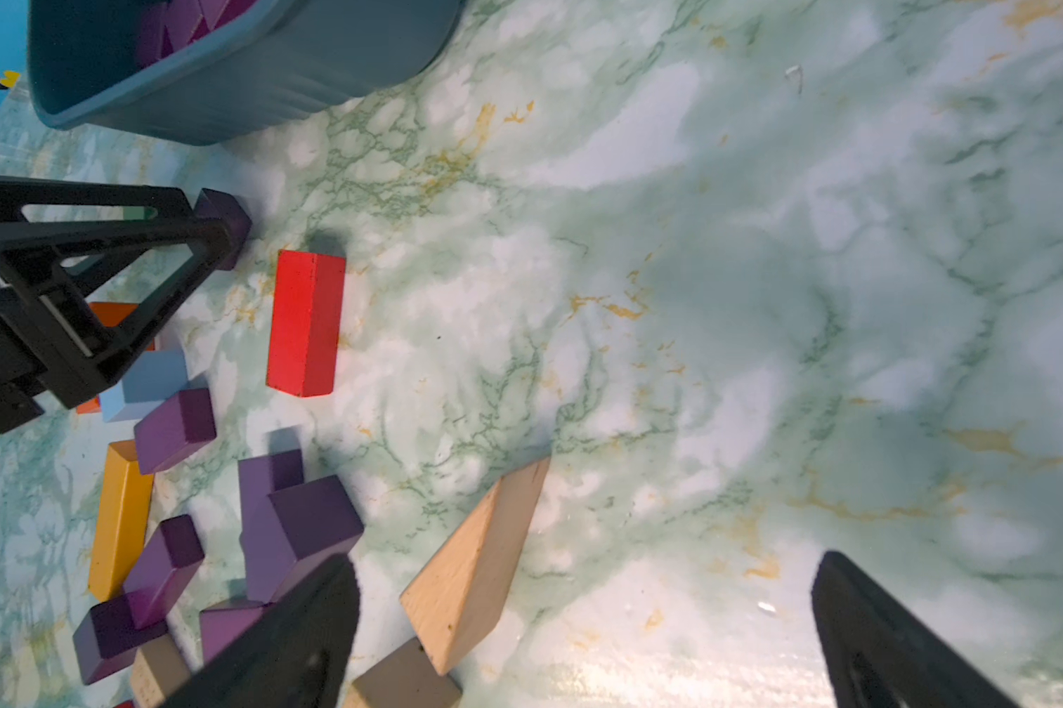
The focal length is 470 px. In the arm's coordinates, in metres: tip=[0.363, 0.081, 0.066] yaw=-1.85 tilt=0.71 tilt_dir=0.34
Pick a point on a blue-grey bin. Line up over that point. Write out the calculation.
Blue-grey bin: pixel (351, 20)
Where the gripper would land: (657, 502)
Gap right in the image ≈ -0.088 m
Gap up in the image ≈ 0.145 m
Image right, in the arm's axes = (cos(yaw), sin(yaw)) = (cos(-1.85), sin(-1.85)) = (-0.276, -0.961)
Image up, in the arm's axes = (-sin(yaw), cos(yaw)) = (0.961, -0.276)
Move = gap right * image right + gap up * image up = -0.088 * (-0.276, -0.961) + 0.145 * (0.961, -0.276) = (0.164, 0.045) m
Goal = tip + move = (0.363, 0.081) + (0.164, 0.045) = (0.527, 0.126) m
Distance to move = sqrt(0.164^2 + 0.045^2) = 0.170 m
Lined up before the move (within 0.02 m)? 0.170 >= 0.02, so no
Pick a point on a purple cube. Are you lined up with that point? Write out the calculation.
Purple cube: pixel (304, 526)
Where the gripper would land: (657, 502)
Gap right in the image ≈ -0.139 m
Gap up in the image ≈ -0.022 m
Image right, in the arm's axes = (cos(yaw), sin(yaw)) = (cos(-1.85), sin(-1.85)) = (-0.276, -0.961)
Image up, in the arm's axes = (-sin(yaw), cos(yaw)) = (0.961, -0.276)
Move = gap right * image right + gap up * image up = -0.139 * (-0.276, -0.961) + (-0.022) * (0.961, -0.276) = (0.017, 0.140) m
Goal = tip + move = (0.363, 0.081) + (0.017, 0.140) = (0.380, 0.221) m
Distance to move = sqrt(0.017^2 + 0.140^2) = 0.141 m
Lined up (within 0.02 m)? 0.141 >= 0.02, so no
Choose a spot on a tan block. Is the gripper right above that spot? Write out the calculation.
Tan block: pixel (402, 699)
Where the gripper would land: (657, 502)
Gap right in the image ≈ -0.088 m
Gap up in the image ≈ -0.070 m
Image right, in the arm's axes = (cos(yaw), sin(yaw)) = (cos(-1.85), sin(-1.85)) = (-0.276, -0.961)
Image up, in the arm's axes = (-sin(yaw), cos(yaw)) = (0.961, -0.276)
Move = gap right * image right + gap up * image up = -0.088 * (-0.276, -0.961) + (-0.070) * (0.961, -0.276) = (-0.043, 0.104) m
Goal = tip + move = (0.363, 0.081) + (-0.043, 0.104) = (0.320, 0.185) m
Distance to move = sqrt((-0.043)^2 + 0.104^2) = 0.113 m
Lined up (within 0.02 m)? 0.113 >= 0.02, so no
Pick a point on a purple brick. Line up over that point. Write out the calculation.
Purple brick: pixel (164, 570)
Where the gripper would land: (657, 502)
Gap right in the image ≈ -0.272 m
Gap up in the image ≈ -0.067 m
Image right, in the arm's axes = (cos(yaw), sin(yaw)) = (cos(-1.85), sin(-1.85)) = (-0.276, -0.961)
Image up, in the arm's axes = (-sin(yaw), cos(yaw)) = (0.961, -0.276)
Move = gap right * image right + gap up * image up = -0.272 * (-0.276, -0.961) + (-0.067) * (0.961, -0.276) = (0.011, 0.280) m
Goal = tip + move = (0.363, 0.081) + (0.011, 0.280) = (0.374, 0.361) m
Distance to move = sqrt(0.011^2 + 0.280^2) = 0.280 m
Lined up before the move (within 0.02 m)? 0.280 >= 0.02, so no
